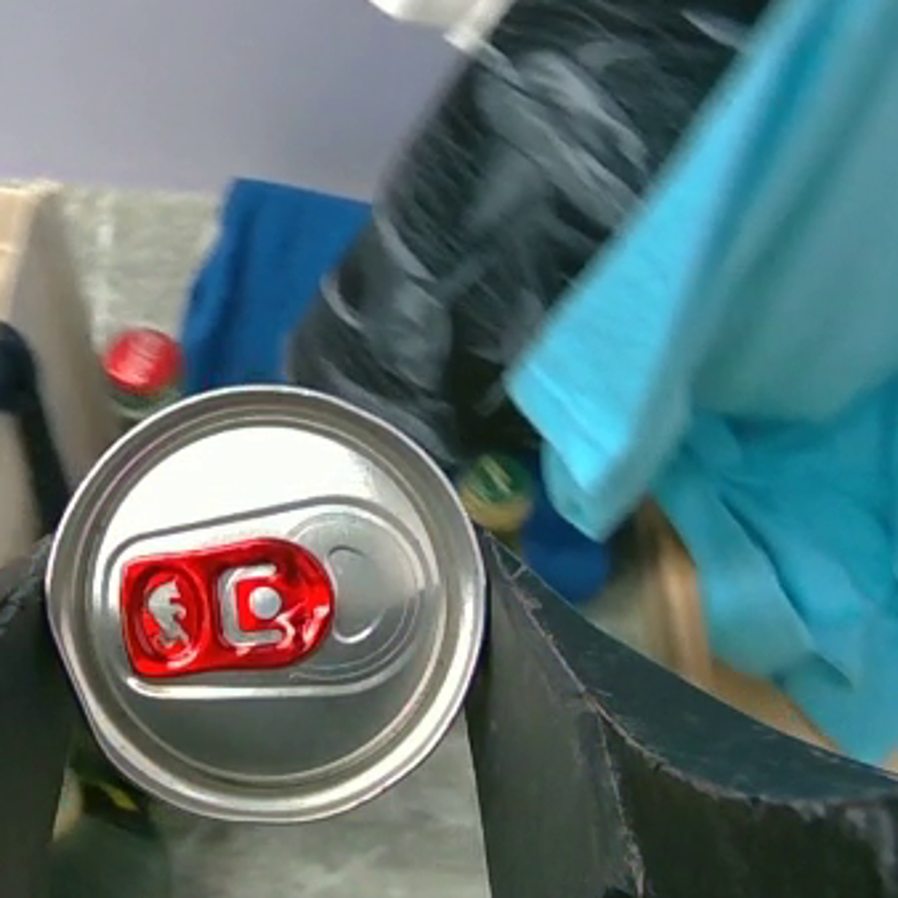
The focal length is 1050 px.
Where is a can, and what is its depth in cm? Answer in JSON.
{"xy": [267, 585], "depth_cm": 12.1}
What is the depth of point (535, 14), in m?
0.32
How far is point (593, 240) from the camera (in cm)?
36.2
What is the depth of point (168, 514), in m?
0.12
